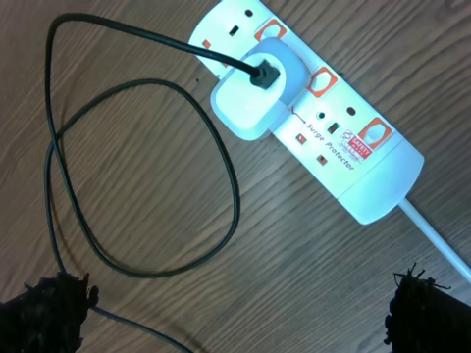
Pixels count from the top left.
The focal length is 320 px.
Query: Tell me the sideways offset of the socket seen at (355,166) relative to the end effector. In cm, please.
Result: Right by 8.2 cm
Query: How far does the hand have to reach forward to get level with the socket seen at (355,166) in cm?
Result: 14.4 cm
